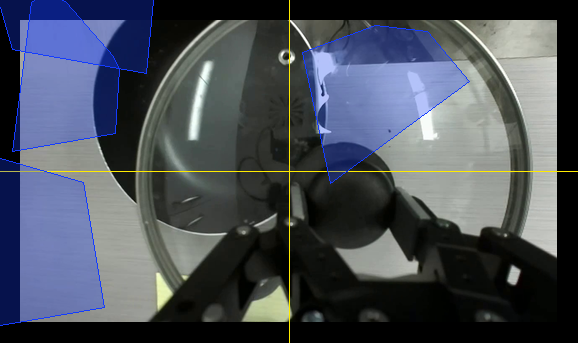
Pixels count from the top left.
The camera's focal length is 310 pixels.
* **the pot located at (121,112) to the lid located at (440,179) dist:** 40 centimetres
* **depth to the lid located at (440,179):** 39 centimetres
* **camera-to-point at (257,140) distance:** 22 centimetres
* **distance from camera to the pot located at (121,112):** 37 centimetres
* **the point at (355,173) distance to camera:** 16 centimetres
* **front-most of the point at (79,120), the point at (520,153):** The point at (520,153)
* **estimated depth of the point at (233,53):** 21 centimetres
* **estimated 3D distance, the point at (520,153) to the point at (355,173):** 13 centimetres
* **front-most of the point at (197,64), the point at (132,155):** The point at (197,64)
